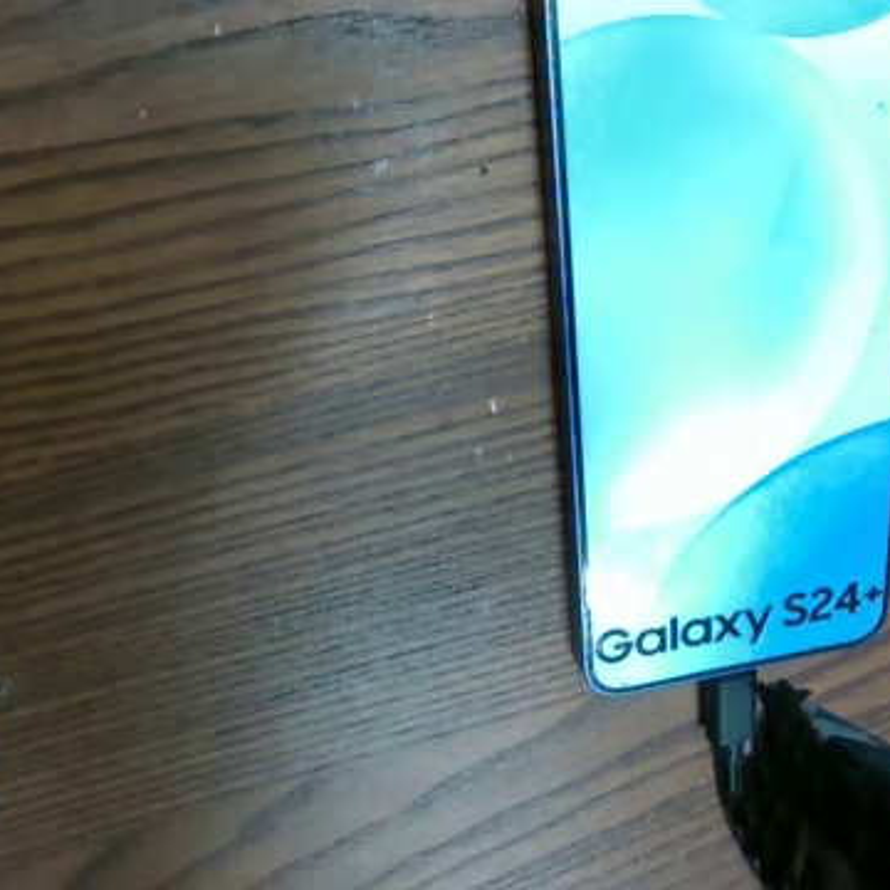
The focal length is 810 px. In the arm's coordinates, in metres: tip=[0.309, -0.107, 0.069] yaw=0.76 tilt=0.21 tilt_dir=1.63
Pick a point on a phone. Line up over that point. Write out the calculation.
Phone: at (737, 110)
Going straight down, the gripper lands at: (321, 498)
Offset right in the image ≈ 0.077 m
Offset up in the image ≈ 0.078 m
Image right, in the arm's axes = (cos(yaw), sin(yaw)) = (cos(0.76), sin(0.76)) = (0.725, 0.689)
Image up, in the arm's axes = (-sin(yaw), cos(yaw)) = (-0.689, 0.725)
Move = offset right · image right + offset up · image up = 0.077 · (0.725, 0.689) + 0.078 · (-0.689, 0.725) = (0.002, 0.110) m
New position = tip + move = (0.309, -0.107) + (0.002, 0.110) = (0.311, 0.003) m
Length of the move = √(0.002² + 0.110²) = 0.110 m
Lined up before moving (within 0.02 m)? 0.110 ≥ 0.02, so no
